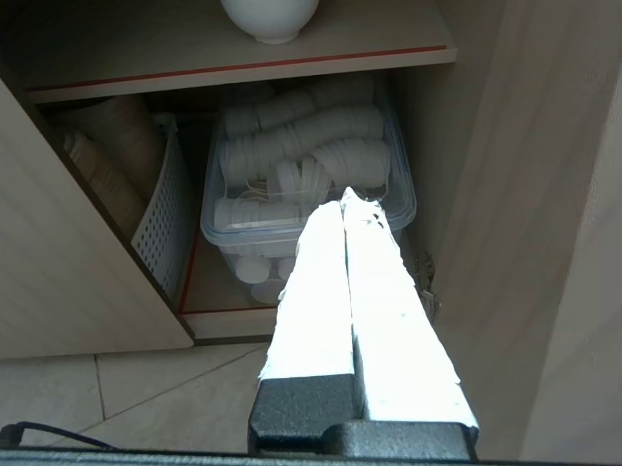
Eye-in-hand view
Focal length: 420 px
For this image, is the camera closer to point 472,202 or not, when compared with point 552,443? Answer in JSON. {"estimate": false}
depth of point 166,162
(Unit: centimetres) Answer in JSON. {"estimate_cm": 70.1}
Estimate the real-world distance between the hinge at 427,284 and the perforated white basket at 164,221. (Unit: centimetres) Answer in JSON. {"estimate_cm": 44.1}
